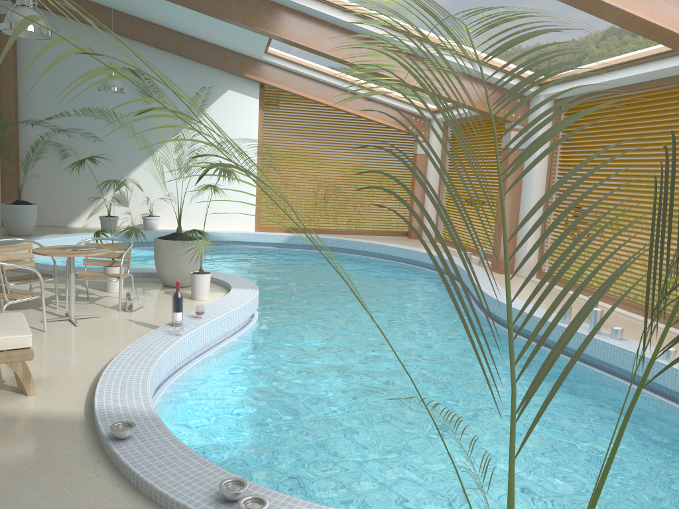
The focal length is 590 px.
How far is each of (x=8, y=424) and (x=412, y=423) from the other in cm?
277

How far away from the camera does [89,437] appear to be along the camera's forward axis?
3.49 m

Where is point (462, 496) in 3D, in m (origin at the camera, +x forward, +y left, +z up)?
(3.54, -0.74, -1.46)

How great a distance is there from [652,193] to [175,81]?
34.7ft

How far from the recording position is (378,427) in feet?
14.6

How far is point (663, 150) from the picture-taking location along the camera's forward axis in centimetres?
764

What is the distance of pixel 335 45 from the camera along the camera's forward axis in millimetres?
9288

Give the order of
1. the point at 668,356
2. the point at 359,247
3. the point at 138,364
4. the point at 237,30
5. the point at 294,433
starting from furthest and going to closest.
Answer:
the point at 359,247, the point at 237,30, the point at 668,356, the point at 138,364, the point at 294,433

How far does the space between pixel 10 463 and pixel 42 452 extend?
6.5 inches

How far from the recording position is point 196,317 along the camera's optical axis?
19.8 feet

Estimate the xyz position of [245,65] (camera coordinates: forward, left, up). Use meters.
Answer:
(13.83, 2.21, 4.44)

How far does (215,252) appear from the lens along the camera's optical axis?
12819 millimetres

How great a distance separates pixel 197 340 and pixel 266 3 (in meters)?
5.76

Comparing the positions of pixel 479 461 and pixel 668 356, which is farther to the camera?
pixel 668 356

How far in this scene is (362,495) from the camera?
3.49 m

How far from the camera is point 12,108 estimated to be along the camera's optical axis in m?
13.0

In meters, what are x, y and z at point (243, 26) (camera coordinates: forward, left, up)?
(9.17, 1.51, 3.55)

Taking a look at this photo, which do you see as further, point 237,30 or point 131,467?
point 237,30

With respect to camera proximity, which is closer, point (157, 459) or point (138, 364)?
point (157, 459)

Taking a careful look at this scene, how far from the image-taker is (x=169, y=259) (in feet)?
25.0

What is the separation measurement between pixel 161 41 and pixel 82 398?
37.0ft

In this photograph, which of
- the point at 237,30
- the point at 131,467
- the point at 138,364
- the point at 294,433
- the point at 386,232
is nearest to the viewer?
the point at 131,467

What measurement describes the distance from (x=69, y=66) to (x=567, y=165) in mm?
10957
